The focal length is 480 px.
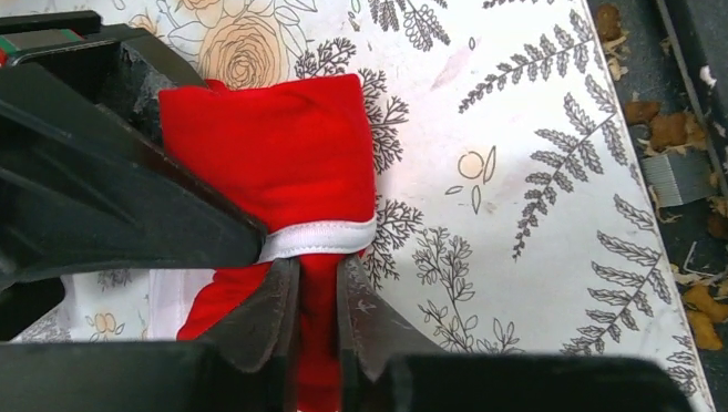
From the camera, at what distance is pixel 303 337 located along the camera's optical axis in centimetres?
13.0

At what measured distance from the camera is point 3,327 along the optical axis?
7.81 inches

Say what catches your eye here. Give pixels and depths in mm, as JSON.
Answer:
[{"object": "underwear", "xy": [280, 160], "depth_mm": 127}]

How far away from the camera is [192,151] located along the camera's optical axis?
12.8cm

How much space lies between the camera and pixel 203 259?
0.13m

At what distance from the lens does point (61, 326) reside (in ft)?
0.79

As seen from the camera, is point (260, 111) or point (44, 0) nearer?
point (260, 111)

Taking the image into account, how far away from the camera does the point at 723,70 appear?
0.11 meters

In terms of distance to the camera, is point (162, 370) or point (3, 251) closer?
point (162, 370)

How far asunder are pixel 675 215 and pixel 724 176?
16 mm

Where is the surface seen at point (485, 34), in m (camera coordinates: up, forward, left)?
(0.046, 0.131, -0.033)

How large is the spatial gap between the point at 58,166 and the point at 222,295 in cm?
5.8

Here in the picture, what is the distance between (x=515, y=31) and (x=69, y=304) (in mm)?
240

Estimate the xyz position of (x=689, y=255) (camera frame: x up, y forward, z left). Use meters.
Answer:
(-0.013, 0.131, -0.085)

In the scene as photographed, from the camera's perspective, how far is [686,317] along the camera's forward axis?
5.13 inches

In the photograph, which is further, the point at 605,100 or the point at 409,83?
the point at 409,83

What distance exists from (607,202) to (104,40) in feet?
0.50

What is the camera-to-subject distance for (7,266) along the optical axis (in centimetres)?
13.2
